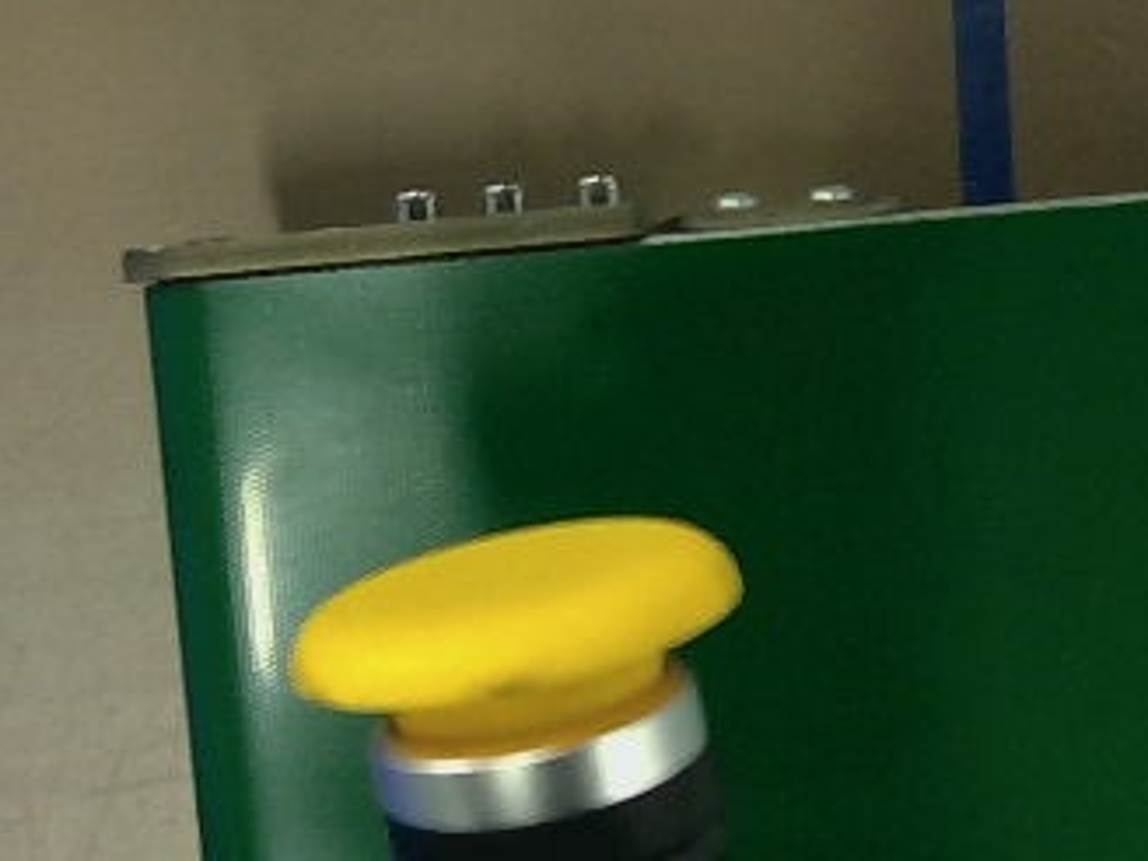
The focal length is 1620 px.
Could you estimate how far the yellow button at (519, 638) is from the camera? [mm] Around 142 millimeters
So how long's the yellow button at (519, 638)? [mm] Around 43 millimeters
